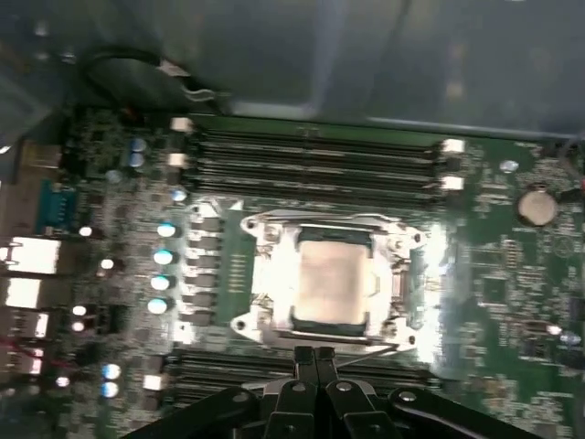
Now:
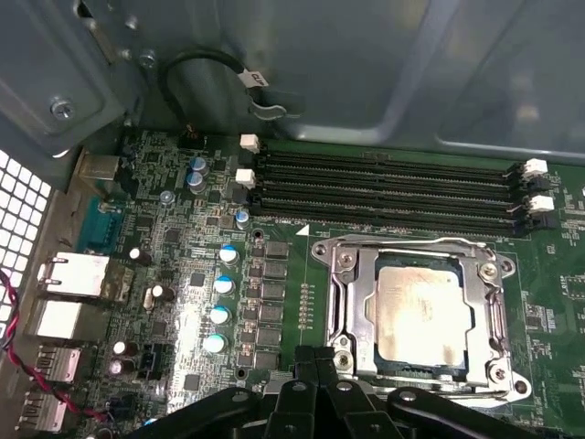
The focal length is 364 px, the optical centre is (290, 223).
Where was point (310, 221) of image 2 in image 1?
[243, 197]
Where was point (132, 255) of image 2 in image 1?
[84, 233]
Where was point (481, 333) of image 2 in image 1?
[383, 297]
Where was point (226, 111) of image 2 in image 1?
[159, 93]
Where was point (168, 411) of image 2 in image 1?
[126, 358]
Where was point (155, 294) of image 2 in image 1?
[105, 266]
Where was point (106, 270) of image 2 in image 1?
[58, 251]
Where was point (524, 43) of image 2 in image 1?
[416, 47]
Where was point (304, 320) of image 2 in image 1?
[235, 285]
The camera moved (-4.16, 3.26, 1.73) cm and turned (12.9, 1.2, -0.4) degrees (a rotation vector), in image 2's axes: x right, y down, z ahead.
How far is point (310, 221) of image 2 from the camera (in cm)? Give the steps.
Same point in image 1: (243, 197)
Lens distortion: small
With the camera's turn undone = (243, 197) rotated by (-12.9, -1.2, 0.4) degrees = (235, 279)
Disparity in x = 235 - 310 = -75 px
Pixels from centre = 235 - 290 = -55 px
Depth = (focal length * move right - pixels from centre * move ahead) / disparity = (364 * (-4.16) - (-55) * 1.73) / (-75) = (-1514.24 - (-95.15)) / (-75) = -1419.09 / (-75) = 18.9 cm
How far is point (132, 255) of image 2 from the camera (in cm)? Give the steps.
Same point in image 1: (84, 233)
Lens distortion: small
With the camera's turn undone = (84, 233) rotated by (-12.9, -1.2, 0.4) degrees = (67, 316)
Disparity in x = 67 - 132 = -65 px
Pixels from centre = 67 - 290 = -223 px
Depth = (focal length * move right - pixels from centre * move ahead) / disparity = (364 * (-4.16) - (-223) * 1.73) / (-65) = (-1514.24 - (-385.79)) / (-65) = -1128.45 / (-65) = 17.4 cm
